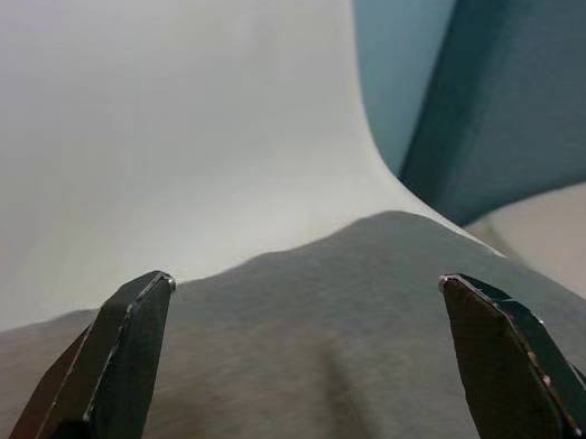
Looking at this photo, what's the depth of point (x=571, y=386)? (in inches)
approximately 2.8 in
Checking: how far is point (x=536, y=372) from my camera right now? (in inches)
approximately 2.9 in
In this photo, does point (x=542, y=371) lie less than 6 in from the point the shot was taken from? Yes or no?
yes
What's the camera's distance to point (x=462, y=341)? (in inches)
approximately 4.1 in
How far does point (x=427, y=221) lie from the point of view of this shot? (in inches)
approximately 16.2 in
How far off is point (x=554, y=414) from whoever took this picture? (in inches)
approximately 2.7 in
